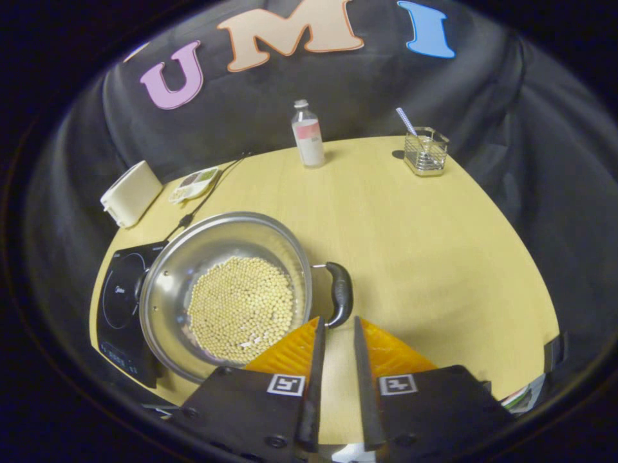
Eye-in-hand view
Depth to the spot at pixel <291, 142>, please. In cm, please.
61.9 cm
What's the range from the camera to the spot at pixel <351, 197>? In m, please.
0.395 m
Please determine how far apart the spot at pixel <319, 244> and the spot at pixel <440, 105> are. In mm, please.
607 mm
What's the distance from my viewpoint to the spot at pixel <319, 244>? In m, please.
0.331 m
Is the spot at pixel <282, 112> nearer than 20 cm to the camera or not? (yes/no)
No
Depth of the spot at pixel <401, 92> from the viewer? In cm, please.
42.8 cm
